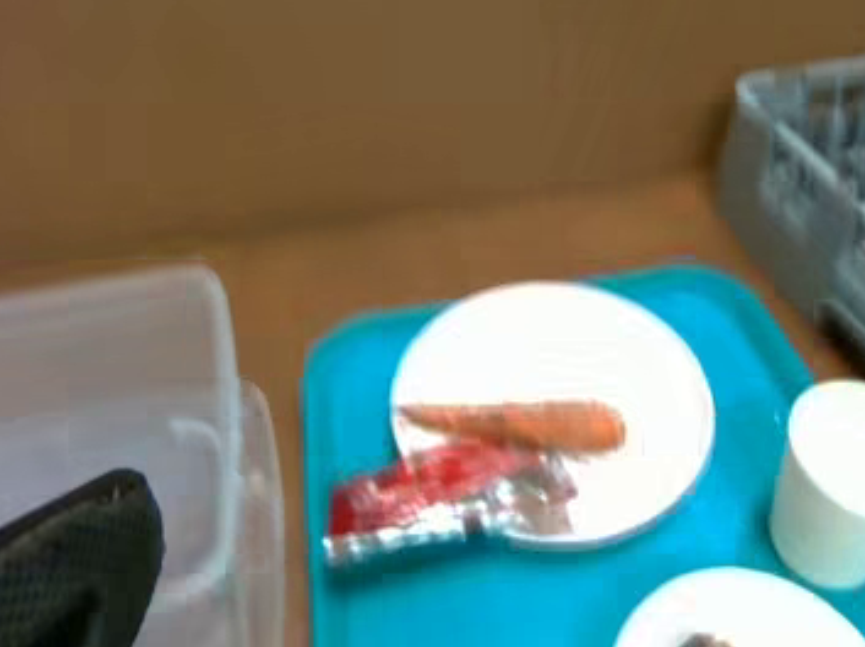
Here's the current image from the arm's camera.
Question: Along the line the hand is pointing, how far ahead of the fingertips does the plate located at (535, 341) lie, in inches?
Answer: 14.2 inches

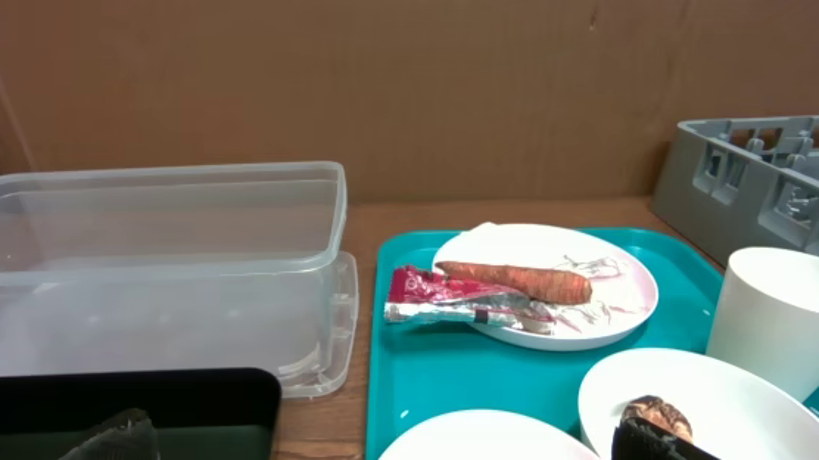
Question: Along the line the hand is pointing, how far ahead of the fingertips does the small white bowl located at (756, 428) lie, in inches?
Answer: 4.9 inches

